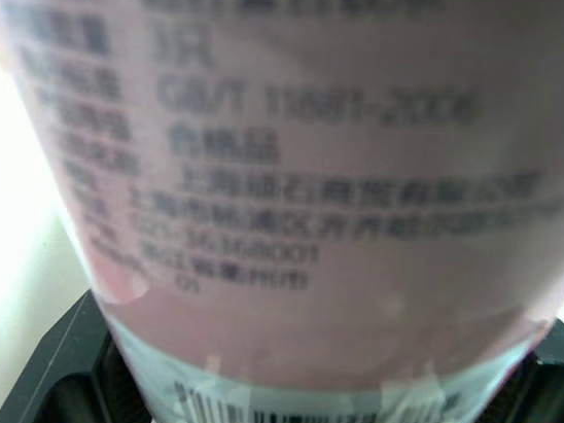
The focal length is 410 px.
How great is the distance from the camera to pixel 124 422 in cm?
6.5

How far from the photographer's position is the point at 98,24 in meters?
0.04

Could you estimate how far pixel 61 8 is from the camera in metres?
0.04

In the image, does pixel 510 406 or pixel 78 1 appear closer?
pixel 78 1

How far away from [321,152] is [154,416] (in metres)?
0.06

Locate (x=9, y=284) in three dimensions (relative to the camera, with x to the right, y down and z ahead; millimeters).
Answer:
(-86, 23, 124)

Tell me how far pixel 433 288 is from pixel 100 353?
4.9 centimetres

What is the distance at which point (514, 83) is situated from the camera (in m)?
0.04

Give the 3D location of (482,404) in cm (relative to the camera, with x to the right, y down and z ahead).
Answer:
(3.2, 3.1, 6.5)

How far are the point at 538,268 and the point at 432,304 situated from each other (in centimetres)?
1.5

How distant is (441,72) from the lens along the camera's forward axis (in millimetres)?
39

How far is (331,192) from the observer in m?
0.04

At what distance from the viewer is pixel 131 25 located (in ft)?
0.13

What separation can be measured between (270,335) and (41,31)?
46mm

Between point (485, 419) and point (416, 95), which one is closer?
point (416, 95)

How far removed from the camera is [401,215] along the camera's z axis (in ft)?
0.15

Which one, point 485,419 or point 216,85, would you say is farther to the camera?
point 485,419

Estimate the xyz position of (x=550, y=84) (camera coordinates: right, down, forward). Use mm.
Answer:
(26, -12, 40)

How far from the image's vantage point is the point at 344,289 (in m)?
0.05

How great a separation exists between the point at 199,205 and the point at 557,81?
0.129 feet
